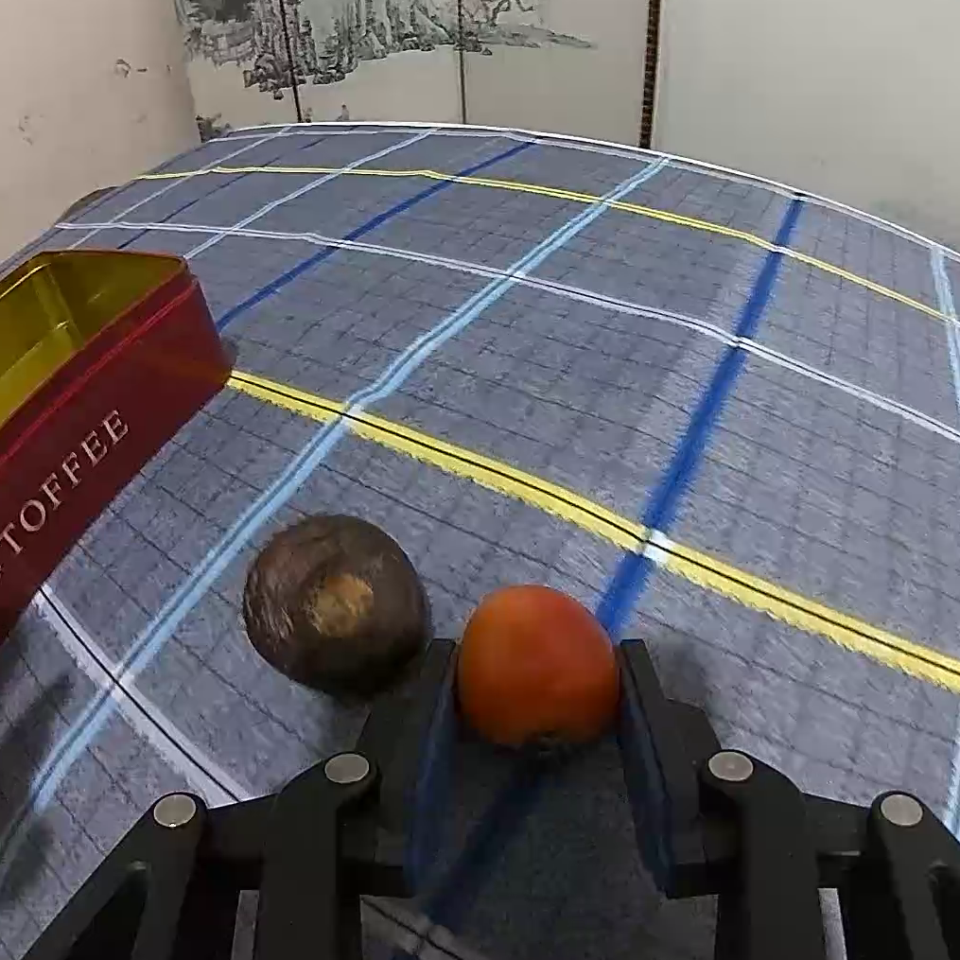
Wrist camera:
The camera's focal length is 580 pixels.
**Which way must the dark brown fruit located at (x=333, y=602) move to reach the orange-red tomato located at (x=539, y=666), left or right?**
Right.

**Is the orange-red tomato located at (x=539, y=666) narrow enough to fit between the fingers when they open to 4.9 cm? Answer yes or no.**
Yes.

